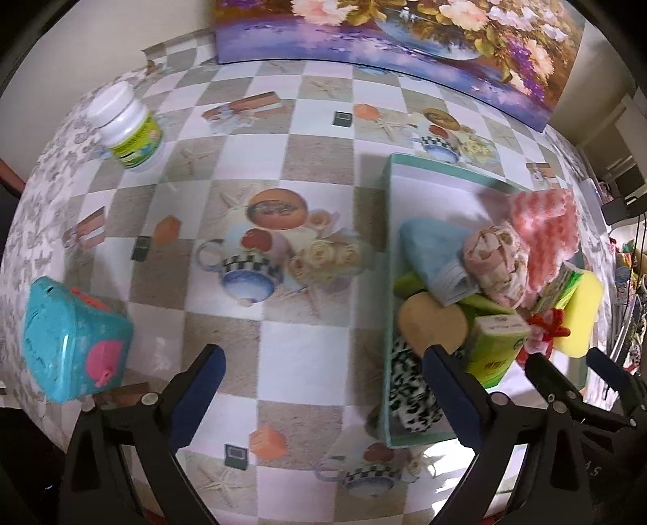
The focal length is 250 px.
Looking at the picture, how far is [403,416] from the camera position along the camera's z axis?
143mm

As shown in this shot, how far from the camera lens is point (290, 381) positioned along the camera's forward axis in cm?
17.0

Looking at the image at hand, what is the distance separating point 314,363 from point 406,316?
0.074 meters

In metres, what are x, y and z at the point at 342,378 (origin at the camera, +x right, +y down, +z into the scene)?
(0.015, 0.075, 0.173)

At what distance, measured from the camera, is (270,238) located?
0.193 metres

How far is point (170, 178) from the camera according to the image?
201mm

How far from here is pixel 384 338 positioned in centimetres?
18.0

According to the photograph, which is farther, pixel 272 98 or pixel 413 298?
pixel 272 98

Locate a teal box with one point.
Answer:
(73,343)

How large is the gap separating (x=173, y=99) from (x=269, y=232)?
10.65 inches

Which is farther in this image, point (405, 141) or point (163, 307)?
point (405, 141)

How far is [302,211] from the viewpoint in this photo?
0.200 meters

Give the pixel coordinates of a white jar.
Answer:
[127, 125]

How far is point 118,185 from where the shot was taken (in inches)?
7.76

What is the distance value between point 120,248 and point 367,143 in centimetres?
26.8

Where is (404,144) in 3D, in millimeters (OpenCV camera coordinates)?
(86, -139, 224)

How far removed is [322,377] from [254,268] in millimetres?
97

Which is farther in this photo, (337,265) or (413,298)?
(337,265)

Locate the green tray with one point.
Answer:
(394, 224)

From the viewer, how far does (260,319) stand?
0.588ft

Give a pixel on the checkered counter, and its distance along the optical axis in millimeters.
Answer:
(259, 170), 207 millimeters
